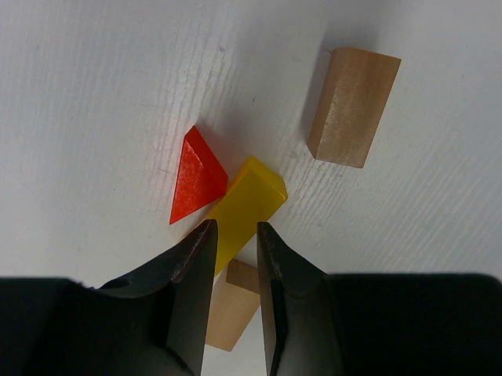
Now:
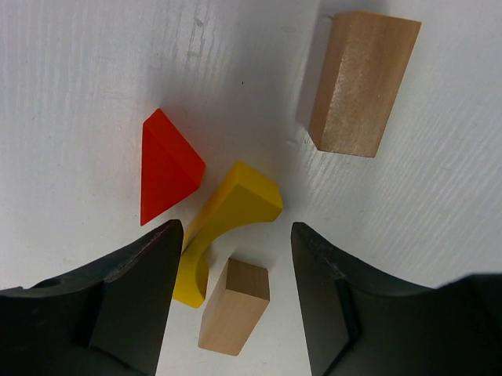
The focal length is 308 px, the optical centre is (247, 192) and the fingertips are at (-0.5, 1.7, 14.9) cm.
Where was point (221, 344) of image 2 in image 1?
[217, 338]
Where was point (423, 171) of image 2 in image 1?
[407, 187]
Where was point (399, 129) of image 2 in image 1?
[385, 147]
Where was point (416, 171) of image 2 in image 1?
[400, 187]
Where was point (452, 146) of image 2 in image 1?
[431, 166]
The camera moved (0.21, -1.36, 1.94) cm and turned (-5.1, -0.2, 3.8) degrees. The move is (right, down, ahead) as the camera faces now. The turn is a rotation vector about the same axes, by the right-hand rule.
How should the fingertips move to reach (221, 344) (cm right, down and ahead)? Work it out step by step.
Same point in image 1: (217, 338)
Lens distortion: small
Without the rotation = (217, 338) rotated by (5.1, 0.2, -3.8) degrees = (228, 307)
Shift in y = 307 - 344 = -37 px
Pixels from centre = 307 - 192 = 115 px
Depth = (focal length * move down - pixels from centre * move ahead) / shift = (308 * (-1.36) - 115 * 1.94) / (-37) = (-418.88 - 223.1) / (-37) = -641.98 / (-37) = 17.4 cm
Right of the camera = (x - centre x) * depth / focal length = (221 - 247) * 17.4 / 308 = -1.5 cm
Down from the camera = (y - centre y) * depth / focal length = (344 - 192) * 17.4 / 308 = 8.6 cm
Offset = (right, down, depth) - fingertips = (-1.5, 8.6, 17.4) - (-0.5, 1.7, 14.9) = (-1.0, 6.9, 2.5) cm
Would the fingertips close on that exact spot? no
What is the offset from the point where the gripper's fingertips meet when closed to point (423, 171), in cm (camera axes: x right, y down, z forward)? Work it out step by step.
Same point in image 1: (407, 187)
Lens distortion: small
Without the rotation = (407, 187) rotated by (5.1, 0.2, -3.8) degrees = (408, 149)
Shift in y = 149 - 171 = -22 px
Pixels from centre = 149 - 192 = -43 px
Depth = (focal length * move down - pixels from centre * move ahead) / shift = (308 * (-1.36) - (-43) * 1.94) / (-22) = (-418.88 - (-83.42)) / (-22) = -335.46 / (-22) = 15.2 cm
Right of the camera: about 8.8 cm
Down from the camera: about -1.1 cm
Offset = (right, down, depth) - fingertips = (8.8, -1.1, 15.2) - (-0.5, 1.7, 14.9) = (9.3, -2.8, 0.3) cm
Would the fingertips close on that exact spot? no
